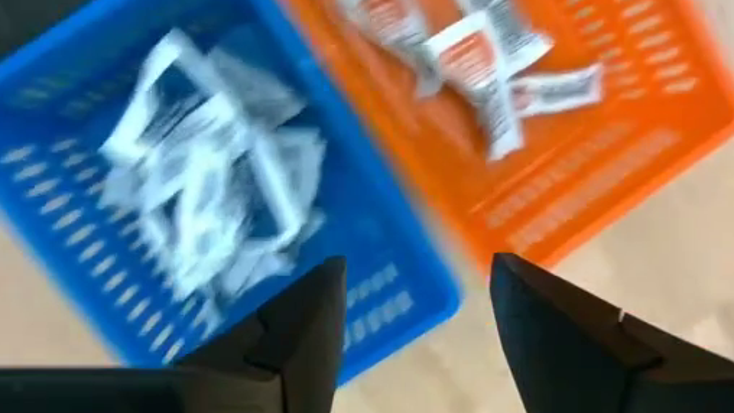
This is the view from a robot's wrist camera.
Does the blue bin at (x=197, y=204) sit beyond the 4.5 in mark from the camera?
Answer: Yes.
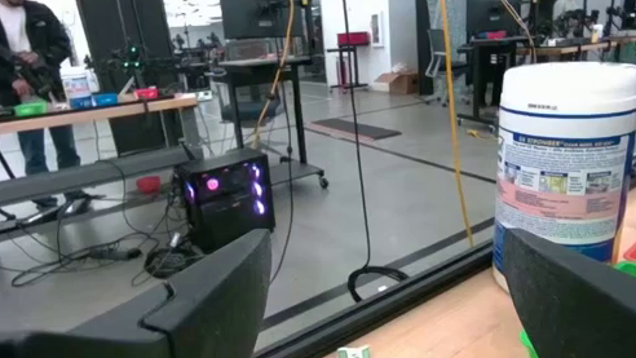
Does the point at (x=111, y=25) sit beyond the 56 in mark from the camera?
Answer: Yes.
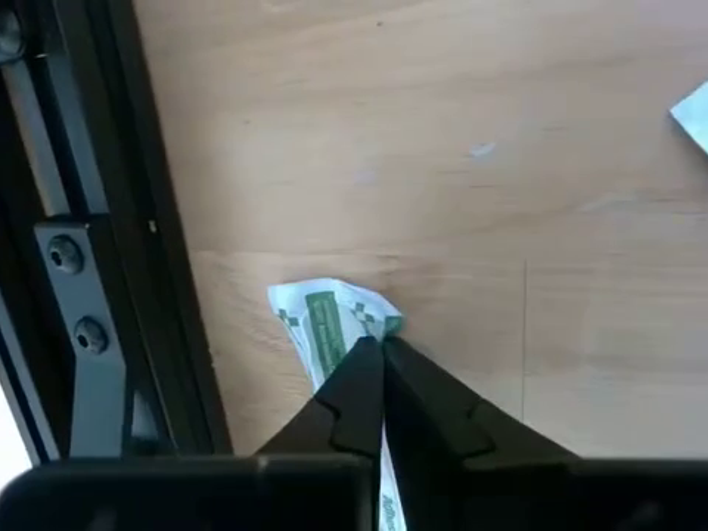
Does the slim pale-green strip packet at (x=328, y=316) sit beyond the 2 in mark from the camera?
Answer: Yes.
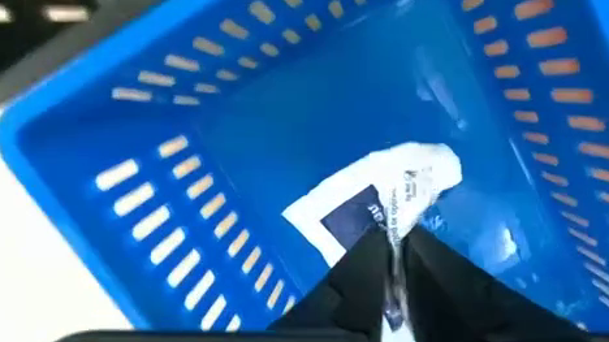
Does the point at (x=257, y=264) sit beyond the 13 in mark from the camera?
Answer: No.
